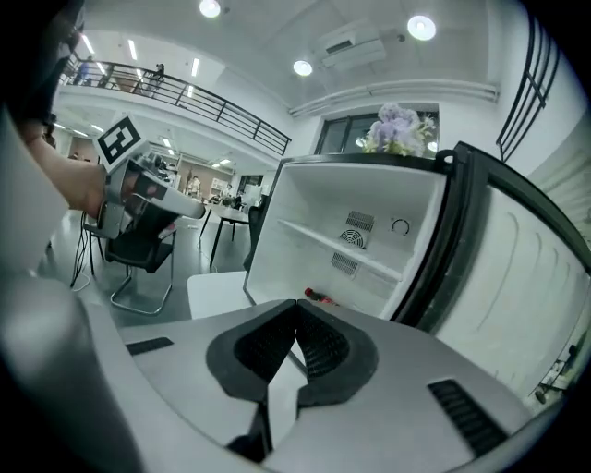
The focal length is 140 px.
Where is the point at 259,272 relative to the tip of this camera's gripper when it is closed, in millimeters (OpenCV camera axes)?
(-114, 84, 346)

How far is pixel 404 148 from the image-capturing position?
0.483 ft

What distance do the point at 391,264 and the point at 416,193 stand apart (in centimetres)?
21.3

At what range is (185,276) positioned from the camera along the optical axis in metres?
1.58

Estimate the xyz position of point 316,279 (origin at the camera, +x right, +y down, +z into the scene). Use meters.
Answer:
(0.075, 0.174, 0.498)

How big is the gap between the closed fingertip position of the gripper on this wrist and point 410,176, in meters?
0.23

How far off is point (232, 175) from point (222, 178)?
1.432 feet

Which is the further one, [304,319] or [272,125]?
[272,125]

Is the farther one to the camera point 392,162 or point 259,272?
point 259,272

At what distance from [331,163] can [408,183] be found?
151 millimetres

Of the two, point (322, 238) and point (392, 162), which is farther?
point (322, 238)

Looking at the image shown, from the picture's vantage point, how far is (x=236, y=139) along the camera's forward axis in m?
3.39

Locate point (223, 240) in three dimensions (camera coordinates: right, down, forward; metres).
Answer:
(-1.699, 0.190, 3.037)

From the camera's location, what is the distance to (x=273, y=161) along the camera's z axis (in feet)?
14.47

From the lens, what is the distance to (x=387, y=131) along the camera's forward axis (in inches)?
6.79

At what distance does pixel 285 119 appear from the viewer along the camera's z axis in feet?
13.74

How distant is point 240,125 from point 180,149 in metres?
2.46

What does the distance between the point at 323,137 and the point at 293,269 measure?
4842 mm

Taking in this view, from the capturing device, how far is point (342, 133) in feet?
11.69

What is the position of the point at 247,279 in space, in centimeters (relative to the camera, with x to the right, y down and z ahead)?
(-16.9, 16.2, 45.5)

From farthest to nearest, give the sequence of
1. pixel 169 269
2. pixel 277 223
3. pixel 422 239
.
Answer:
pixel 169 269 > pixel 277 223 > pixel 422 239

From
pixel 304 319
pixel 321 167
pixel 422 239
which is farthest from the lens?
pixel 321 167

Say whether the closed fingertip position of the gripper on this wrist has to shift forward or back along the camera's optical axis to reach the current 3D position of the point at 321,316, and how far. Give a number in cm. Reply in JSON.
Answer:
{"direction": "back", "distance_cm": 2.9}

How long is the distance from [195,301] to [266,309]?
444mm

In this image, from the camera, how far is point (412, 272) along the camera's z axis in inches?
5.86

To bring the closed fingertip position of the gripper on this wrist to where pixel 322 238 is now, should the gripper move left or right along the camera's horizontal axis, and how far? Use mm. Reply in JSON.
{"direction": "right", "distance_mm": 66}

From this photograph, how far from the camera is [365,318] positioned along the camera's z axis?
0.232 feet
